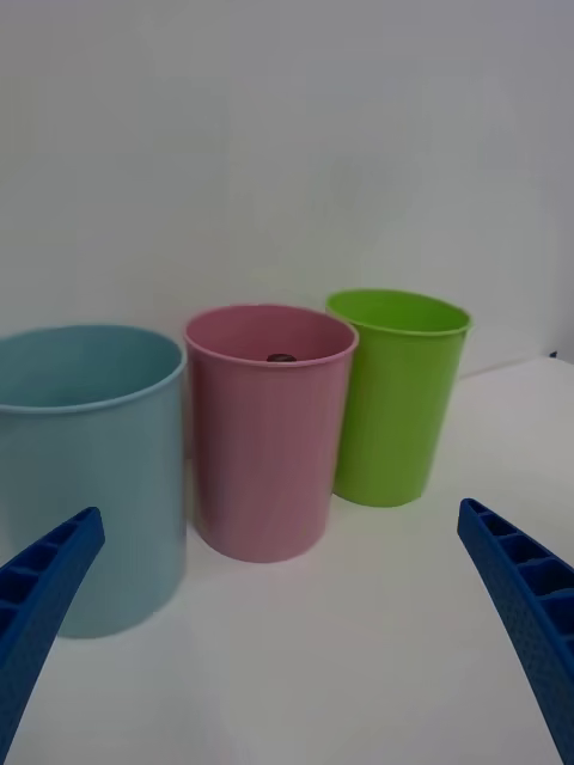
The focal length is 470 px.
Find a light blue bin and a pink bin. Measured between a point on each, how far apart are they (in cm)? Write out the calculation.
Light blue bin: pixel (90, 479), depth: about 31.9 cm
Pink bin: pixel (269, 447), depth: about 41.0 cm
Offset across the image: about 12.0 cm
Depth offset = 41.0 - 31.9 = 9.1 cm
Total distance = sqrt(offset across the image^2 + depth offset^2) = sqrt(12.0^2 + 9.1^2) = 15.1 cm
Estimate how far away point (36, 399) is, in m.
0.412
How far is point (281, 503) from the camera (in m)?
0.443
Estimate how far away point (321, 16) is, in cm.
47.8
